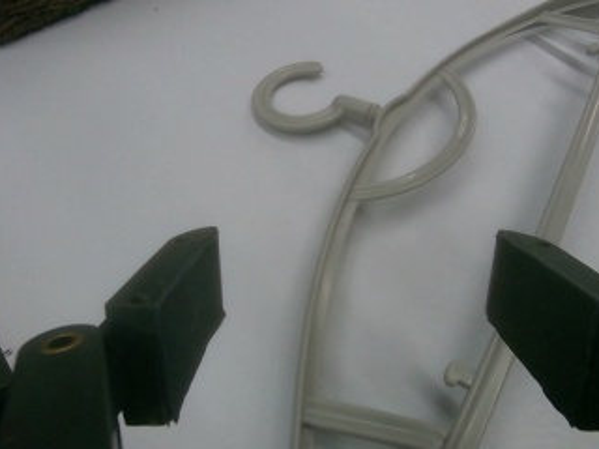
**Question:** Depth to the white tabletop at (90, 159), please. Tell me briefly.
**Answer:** Around 23.8 cm.

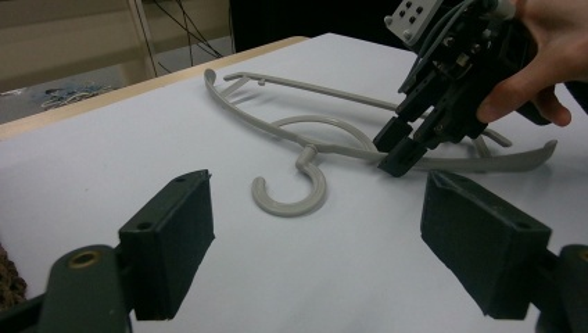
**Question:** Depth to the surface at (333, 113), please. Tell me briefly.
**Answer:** Around 38.2 cm.

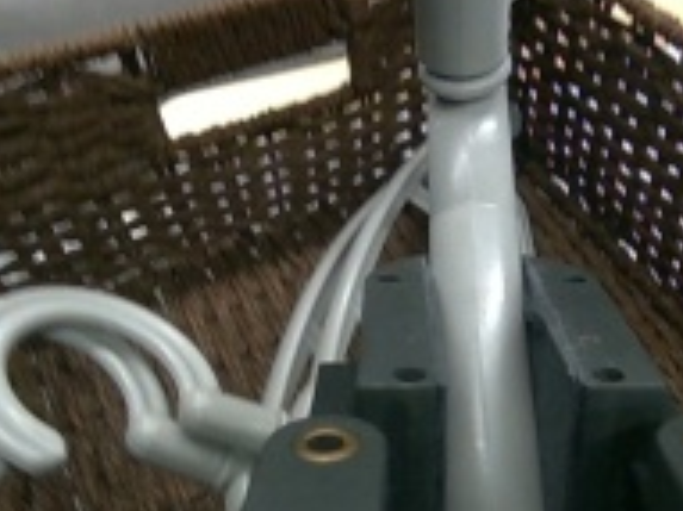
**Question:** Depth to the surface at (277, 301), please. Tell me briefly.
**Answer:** Around 33.6 cm.

